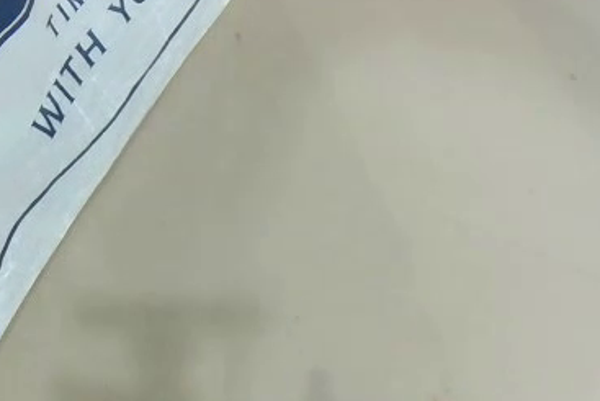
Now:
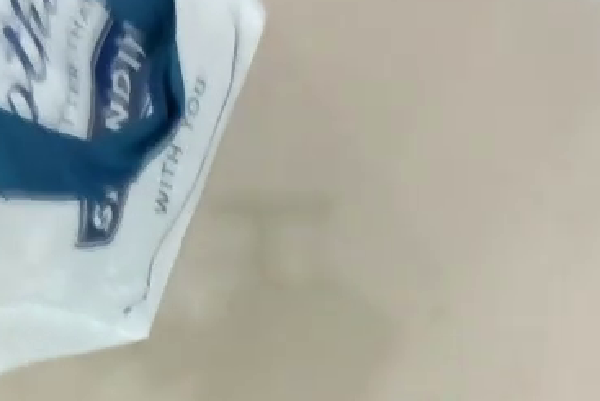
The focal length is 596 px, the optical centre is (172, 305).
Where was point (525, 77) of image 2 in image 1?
[574, 90]
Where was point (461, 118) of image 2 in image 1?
[495, 113]
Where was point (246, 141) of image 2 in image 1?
[203, 72]
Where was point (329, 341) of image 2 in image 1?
[268, 374]
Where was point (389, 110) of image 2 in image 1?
[406, 79]
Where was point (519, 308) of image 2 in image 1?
[540, 378]
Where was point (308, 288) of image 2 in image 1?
[250, 289]
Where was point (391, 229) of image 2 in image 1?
[386, 231]
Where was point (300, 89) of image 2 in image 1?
[291, 26]
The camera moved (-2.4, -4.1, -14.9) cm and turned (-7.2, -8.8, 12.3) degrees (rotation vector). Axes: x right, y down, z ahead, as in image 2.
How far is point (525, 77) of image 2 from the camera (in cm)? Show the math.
In image 1: (574, 90)
Lens distortion: too large to triangulate
Estimated depth ≈ 37.3 cm
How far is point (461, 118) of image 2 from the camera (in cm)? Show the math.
In image 1: (495, 113)
Lens distortion: too large to triangulate
Estimated depth ≈ 38.4 cm
